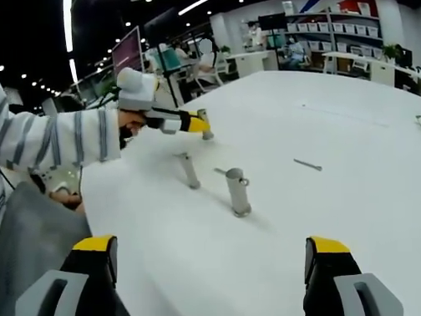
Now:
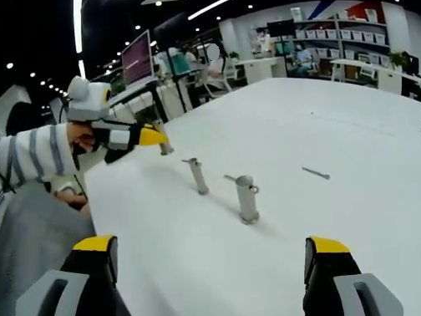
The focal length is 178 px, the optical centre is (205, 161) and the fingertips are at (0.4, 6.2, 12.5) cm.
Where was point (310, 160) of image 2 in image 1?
[302, 152]
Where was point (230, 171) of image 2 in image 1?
[221, 164]
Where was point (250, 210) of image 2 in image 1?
[241, 203]
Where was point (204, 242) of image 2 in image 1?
[197, 237]
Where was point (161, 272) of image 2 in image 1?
[157, 268]
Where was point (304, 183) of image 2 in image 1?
[296, 176]
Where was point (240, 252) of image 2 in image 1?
[233, 246]
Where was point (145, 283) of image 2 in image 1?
[145, 281]
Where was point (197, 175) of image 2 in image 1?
[188, 170]
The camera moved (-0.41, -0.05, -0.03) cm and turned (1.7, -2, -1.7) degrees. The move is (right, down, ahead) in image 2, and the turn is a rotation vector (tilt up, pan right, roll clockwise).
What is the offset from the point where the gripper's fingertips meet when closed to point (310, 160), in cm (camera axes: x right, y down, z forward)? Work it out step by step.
Same point in image 1: (302, 152)
Lens distortion: too large to triangulate
Depth by eye ≈ 27.6 cm
Right of the camera ≈ 18.5 cm
Down from the camera ≈ -0.1 cm
Offset = (right, down, depth) − fingertips = (18.5, -0.1, 27.6) − (0.4, 6.2, 12.5) = (18.1, -6.3, 15.1) cm
Between the fingers? no
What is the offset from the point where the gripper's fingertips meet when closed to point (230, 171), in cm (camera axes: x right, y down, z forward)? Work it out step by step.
Same point in image 1: (221, 164)
Lens distortion: small
With the camera's turn undone = (221, 164) rotated by (-1.7, 2, 1.7) degrees = (227, 170)
Parallax in x = 227 − 230 = -3 px, too small to triangulate
Depth by eye ≈ 31.4 cm
Right of the camera ≈ 4.5 cm
Down from the camera ≈ 1.9 cm
Offset = (right, down, depth) − fingertips = (4.5, 1.9, 31.4) − (0.4, 6.2, 12.5) = (4.1, -4.3, 18.9) cm
Between the fingers? no
